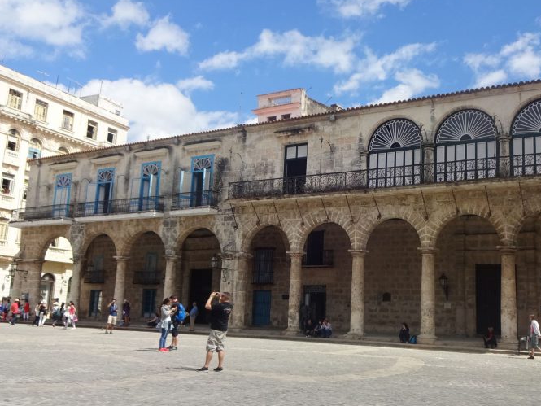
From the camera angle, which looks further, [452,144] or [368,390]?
[452,144]

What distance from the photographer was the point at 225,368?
452 inches

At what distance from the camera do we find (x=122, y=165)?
2963cm

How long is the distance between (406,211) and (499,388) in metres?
11.5

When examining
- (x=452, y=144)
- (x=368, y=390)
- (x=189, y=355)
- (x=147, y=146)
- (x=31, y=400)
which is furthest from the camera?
(x=147, y=146)

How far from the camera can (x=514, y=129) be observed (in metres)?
19.4

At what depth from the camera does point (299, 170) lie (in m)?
24.3

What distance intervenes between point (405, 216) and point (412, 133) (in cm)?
314

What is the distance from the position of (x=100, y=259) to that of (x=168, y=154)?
8.71 m

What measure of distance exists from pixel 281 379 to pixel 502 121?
13363 mm

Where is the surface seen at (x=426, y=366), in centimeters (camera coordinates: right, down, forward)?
(346, 363, 1312)

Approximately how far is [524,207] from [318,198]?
7495mm

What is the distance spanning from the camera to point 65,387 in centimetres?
868

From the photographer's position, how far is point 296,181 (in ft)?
78.6

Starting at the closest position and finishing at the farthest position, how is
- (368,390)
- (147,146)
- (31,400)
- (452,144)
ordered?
(31,400), (368,390), (452,144), (147,146)

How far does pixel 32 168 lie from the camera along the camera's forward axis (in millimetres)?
33606

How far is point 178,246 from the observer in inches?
1053

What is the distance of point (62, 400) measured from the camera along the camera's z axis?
7.64 meters

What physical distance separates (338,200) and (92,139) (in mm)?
26820

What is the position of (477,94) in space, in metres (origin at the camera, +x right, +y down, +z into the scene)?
(7.14, -3.73, 20.17)

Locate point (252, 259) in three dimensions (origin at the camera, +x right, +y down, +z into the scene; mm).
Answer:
(-794, 2592, 27599)

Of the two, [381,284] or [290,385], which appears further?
[381,284]

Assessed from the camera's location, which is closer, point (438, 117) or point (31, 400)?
point (31, 400)
